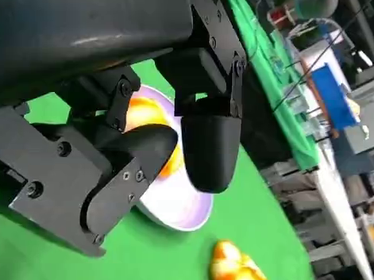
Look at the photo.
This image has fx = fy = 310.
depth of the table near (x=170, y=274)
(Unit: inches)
13.3 inches or so.
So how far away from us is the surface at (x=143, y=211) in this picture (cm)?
Roughly 33.3 centimetres.
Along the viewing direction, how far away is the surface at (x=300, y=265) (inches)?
That's 27.4 inches.
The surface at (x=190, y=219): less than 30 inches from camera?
Yes.
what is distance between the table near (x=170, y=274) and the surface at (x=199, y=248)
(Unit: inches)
The distance is about 2.9 inches.
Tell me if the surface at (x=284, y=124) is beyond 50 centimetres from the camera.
Yes.
